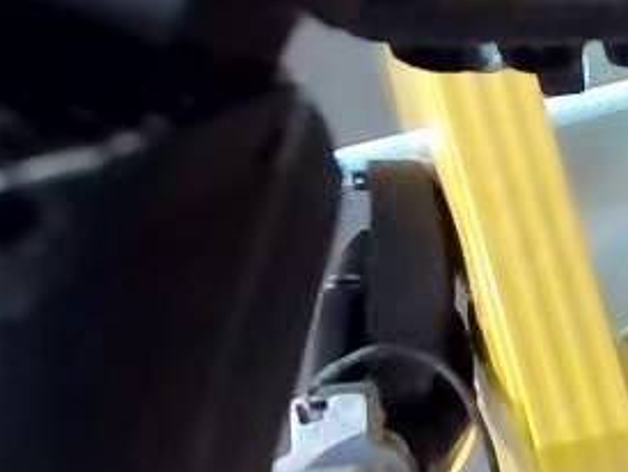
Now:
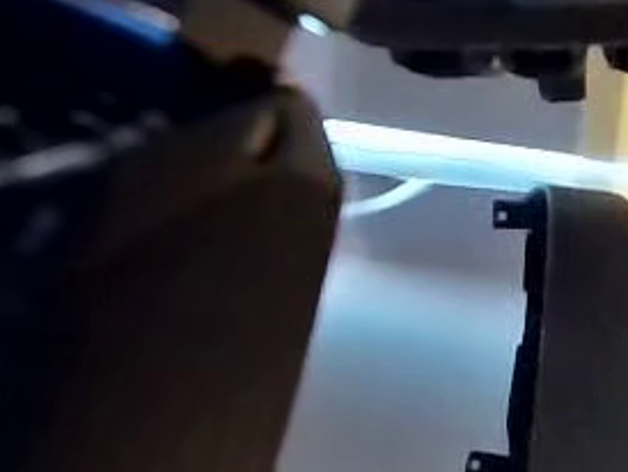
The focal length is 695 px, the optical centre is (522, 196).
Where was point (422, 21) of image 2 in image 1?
on the gripper
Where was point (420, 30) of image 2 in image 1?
on the gripper
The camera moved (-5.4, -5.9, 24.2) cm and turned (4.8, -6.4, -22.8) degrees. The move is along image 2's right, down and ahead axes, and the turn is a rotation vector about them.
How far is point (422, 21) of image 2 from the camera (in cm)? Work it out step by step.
In image 1: it moves with the camera, so can't triangulate
Estimated depth: about 7.6 cm
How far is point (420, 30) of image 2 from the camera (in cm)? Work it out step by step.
In image 1: it moves with the camera, so can't triangulate
Estimated depth: about 7.8 cm
